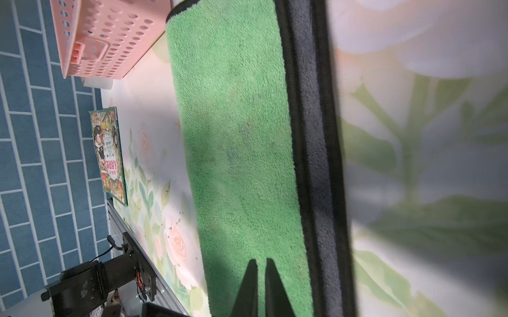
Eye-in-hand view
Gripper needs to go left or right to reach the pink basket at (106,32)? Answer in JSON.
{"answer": "left"}
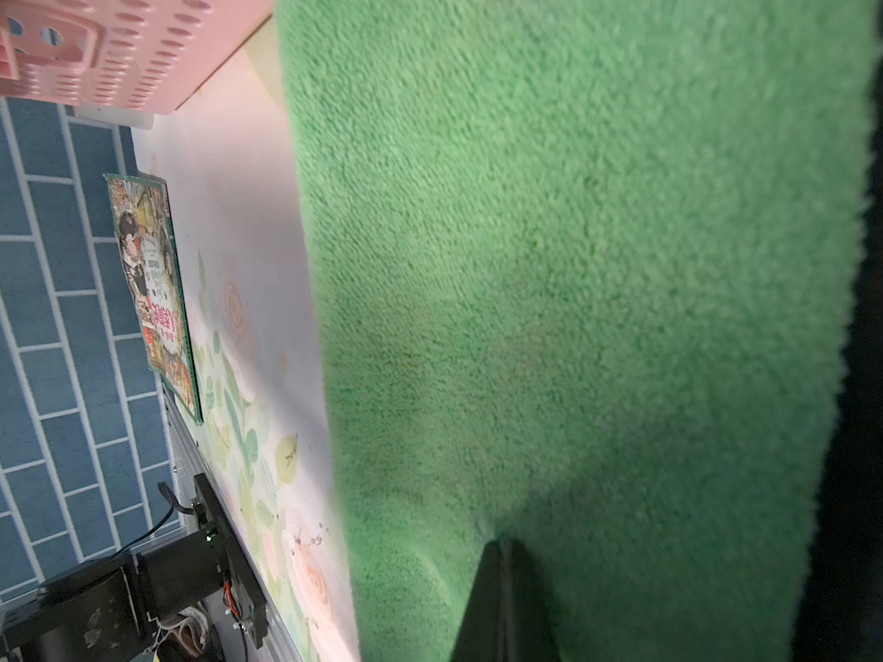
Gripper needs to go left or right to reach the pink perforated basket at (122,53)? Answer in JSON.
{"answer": "left"}
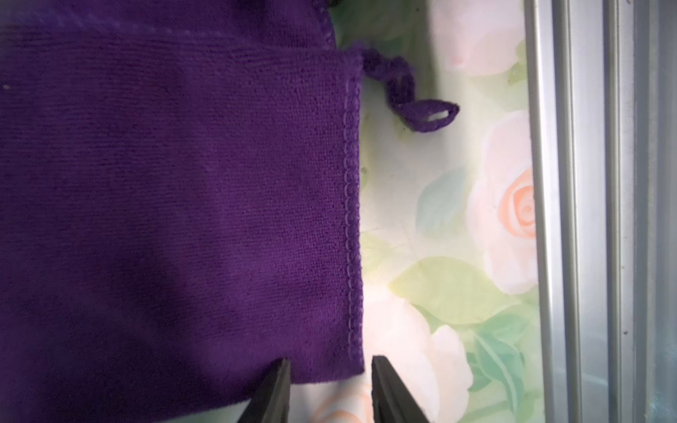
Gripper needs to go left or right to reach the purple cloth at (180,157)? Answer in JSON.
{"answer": "left"}
